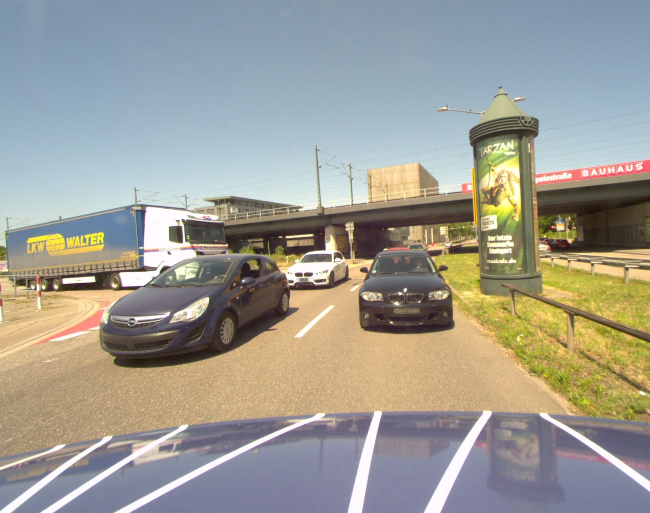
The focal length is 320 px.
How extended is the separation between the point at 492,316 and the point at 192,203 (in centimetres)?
8057

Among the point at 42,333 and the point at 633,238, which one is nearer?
the point at 42,333

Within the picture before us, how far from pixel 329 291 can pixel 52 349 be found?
7490 mm

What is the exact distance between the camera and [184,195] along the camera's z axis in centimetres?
7723

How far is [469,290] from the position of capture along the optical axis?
9.11 meters

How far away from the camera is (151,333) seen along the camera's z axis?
4.63 m

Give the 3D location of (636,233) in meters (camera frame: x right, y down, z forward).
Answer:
(32.70, -2.43, 28.82)

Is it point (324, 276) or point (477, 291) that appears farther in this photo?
point (324, 276)

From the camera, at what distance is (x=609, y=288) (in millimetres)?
8133

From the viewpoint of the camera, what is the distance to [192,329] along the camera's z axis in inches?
188

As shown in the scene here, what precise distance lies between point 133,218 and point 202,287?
1217cm

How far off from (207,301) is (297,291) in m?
7.73

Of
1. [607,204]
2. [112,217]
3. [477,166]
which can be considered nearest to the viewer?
[477,166]

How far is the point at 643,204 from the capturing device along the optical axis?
27189 millimetres

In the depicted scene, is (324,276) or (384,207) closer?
(324,276)

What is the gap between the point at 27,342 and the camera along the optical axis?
7724 millimetres

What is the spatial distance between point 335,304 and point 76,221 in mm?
17329

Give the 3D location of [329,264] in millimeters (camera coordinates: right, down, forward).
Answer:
(364, 331, 14077)

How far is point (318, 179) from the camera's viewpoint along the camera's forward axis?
42574 mm

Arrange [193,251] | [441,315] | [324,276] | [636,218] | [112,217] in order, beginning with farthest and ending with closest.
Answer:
1. [636,218]
2. [112,217]
3. [193,251]
4. [324,276]
5. [441,315]

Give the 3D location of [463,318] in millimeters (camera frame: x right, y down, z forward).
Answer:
(3060, 1350, 6652)

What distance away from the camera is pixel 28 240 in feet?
76.1

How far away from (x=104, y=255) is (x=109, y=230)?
1.39 metres
